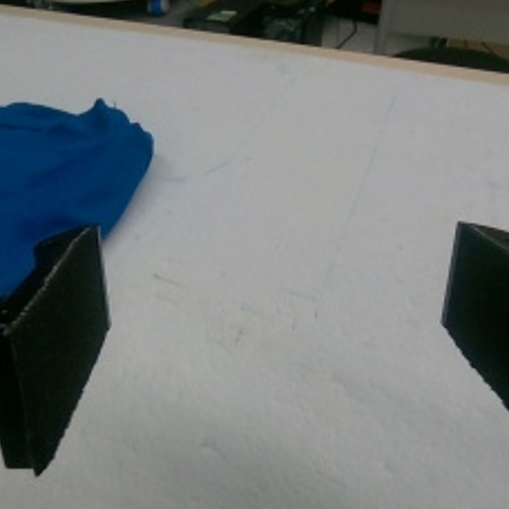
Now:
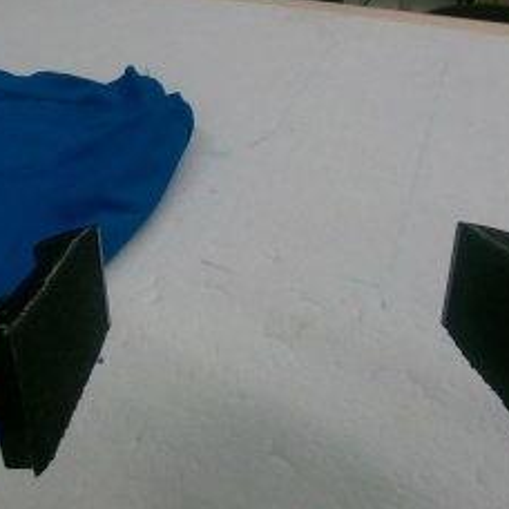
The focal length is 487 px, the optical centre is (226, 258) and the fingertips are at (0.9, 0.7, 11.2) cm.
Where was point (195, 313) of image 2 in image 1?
[143, 321]
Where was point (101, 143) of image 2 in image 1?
[67, 168]
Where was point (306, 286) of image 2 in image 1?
[247, 298]
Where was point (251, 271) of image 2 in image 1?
[198, 284]
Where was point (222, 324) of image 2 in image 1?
[167, 331]
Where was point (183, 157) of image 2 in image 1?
[142, 182]
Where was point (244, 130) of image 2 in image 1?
[202, 158]
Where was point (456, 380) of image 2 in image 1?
[375, 379]
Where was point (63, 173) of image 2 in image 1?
[31, 195]
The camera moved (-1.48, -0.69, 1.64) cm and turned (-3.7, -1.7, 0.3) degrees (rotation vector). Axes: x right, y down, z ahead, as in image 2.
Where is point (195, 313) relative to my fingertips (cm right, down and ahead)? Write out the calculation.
Match in image 1: (143, 321)
Lens distortion: small
Without the rotation = (143, 321) rotated by (3.7, 1.7, -0.3) degrees = (159, 289)
Parallax in x = 159 - 195 = -36 px
Pixels from centre = 159 - 226 = -67 px
Depth = (focal length · move right - pixels from centre · move ahead) / parallax = (487 · (-1.48) - (-67) · 1.64) / (-36) = (-720.76 - (-109.88)) / (-36) = -610.88 / (-36) = 17.0 cm
Right of the camera = (x - centre x) · depth / focal length = (195 - 226) · 17.0 / 487 = -1.1 cm
Down from the camera = (y - centre y) · depth / focal length = (313 - 258) · 17.0 / 487 = 1.9 cm
Offset = (right, down, depth) - fingertips = (-1.1, 1.9, 17.0) - (0.9, 0.7, 11.2) = (-2.0, 1.2, 5.8) cm
Between the fingers? no
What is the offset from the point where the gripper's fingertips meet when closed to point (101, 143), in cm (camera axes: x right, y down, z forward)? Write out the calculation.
Match in image 1: (67, 168)
Lens distortion: small
Without the rotation = (67, 168) rotated by (3.7, 1.7, -0.3) degrees = (80, 137)
Parallax in x = 80 - 101 = -21 px
Pixels from centre = 80 - 226 = -146 px
Depth = (focal length · move right - pixels from centre · move ahead) / parallax = (487 · (-1.48) - (-146) · 1.64) / (-21) = (-720.76 - (-239.44)) / (-21) = -481.32 / (-21) = 22.9 cm
Right of the camera = (x - centre x) · depth / focal length = (101 - 226) · 22.9 / 487 = -5.9 cm
Down from the camera = (y - centre y) · depth / focal length = (143 - 258) · 22.9 / 487 = -5.4 cm
Offset = (right, down, depth) - fingertips = (-5.9, -5.4, 22.9) - (0.9, 0.7, 11.2) = (-6.8, -6.1, 11.7) cm
Between the fingers? no
